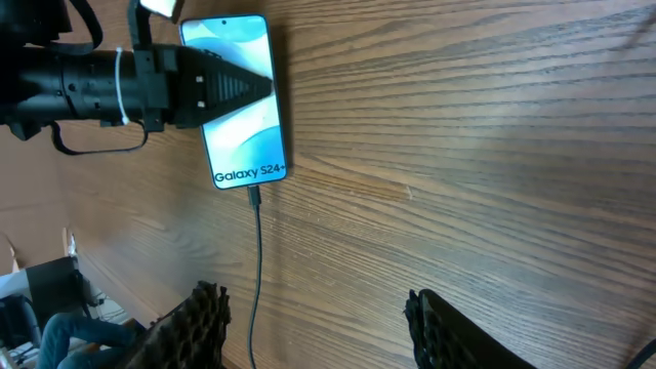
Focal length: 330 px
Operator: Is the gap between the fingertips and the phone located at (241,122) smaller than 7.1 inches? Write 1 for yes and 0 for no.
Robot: 0
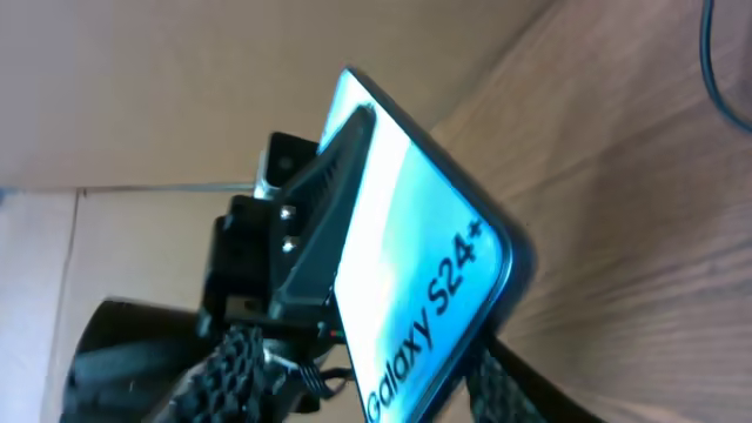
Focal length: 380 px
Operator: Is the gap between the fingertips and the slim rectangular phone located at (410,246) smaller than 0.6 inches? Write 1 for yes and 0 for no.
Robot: 0
